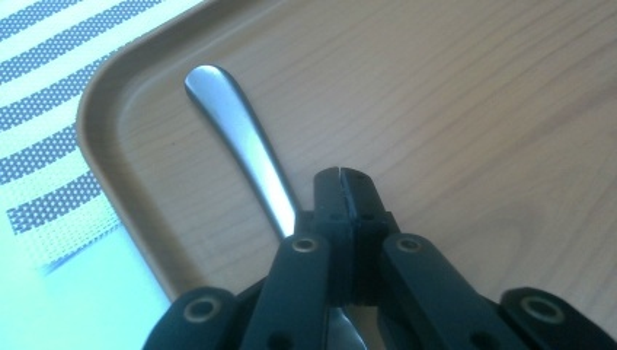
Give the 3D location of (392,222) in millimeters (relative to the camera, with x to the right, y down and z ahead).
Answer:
(20, 11, 77)

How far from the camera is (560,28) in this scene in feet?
0.459

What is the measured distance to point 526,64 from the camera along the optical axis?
0.134 meters

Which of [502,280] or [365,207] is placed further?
[502,280]

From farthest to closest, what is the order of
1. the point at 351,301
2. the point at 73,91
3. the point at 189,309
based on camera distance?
1. the point at 73,91
2. the point at 351,301
3. the point at 189,309

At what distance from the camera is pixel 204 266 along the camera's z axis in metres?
0.109

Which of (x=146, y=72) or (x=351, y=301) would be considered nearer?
(x=351, y=301)

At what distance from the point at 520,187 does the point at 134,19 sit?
178mm

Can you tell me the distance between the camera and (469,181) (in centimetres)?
11.9

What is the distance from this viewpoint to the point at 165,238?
11.0 centimetres

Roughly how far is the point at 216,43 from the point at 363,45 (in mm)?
63

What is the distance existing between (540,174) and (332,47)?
9.7 cm

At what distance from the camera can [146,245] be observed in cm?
10.1

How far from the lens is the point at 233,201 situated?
116 millimetres

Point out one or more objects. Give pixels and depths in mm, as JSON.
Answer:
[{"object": "spoon", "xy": [237, 143], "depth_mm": 119}]

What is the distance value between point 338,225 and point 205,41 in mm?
105

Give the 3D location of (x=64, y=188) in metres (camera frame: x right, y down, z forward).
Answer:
(-0.093, 0.005, 0.119)

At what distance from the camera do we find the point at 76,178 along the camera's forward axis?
0.397 feet
